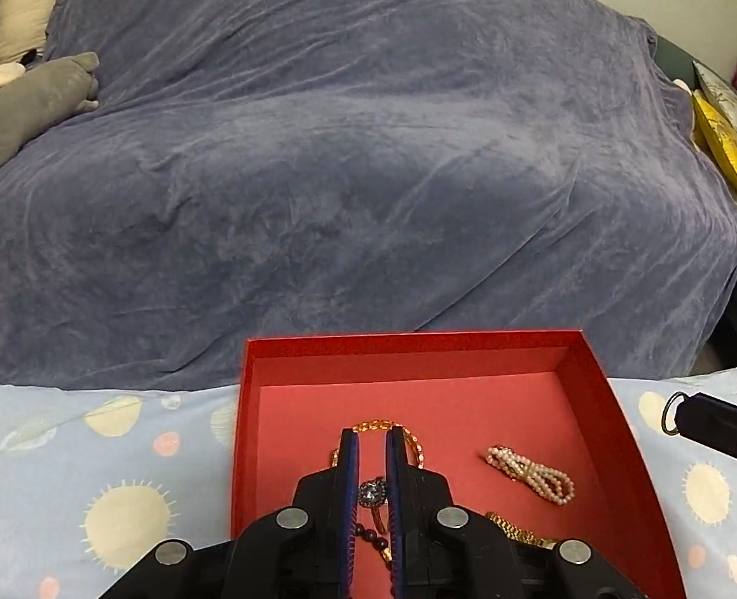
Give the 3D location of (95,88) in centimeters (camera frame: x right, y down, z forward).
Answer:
(-75.0, -61.5, 78.1)

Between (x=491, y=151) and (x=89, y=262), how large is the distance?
0.758 m

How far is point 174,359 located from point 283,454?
592mm

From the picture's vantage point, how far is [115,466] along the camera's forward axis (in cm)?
20.4

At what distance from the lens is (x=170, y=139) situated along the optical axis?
2.015 feet

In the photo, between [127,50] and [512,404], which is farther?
[127,50]

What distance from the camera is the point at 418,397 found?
0.884 feet

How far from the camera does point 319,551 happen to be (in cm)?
6.9

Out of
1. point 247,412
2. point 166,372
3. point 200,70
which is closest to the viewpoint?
point 247,412

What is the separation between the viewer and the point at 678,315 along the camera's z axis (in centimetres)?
75.2

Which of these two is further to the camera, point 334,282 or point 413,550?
point 334,282

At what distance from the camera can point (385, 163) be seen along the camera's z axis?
605mm

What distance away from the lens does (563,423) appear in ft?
0.850

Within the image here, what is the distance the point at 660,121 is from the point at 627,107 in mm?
139

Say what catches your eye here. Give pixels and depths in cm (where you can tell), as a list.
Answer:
- gemstone ring [373, 493]
- red box [595, 414]: 24.0 cm
- pearl strand [533, 475]

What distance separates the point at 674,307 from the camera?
2.455 ft

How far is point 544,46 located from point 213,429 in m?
1.215

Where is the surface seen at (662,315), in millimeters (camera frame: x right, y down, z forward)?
(700, 17, 749)
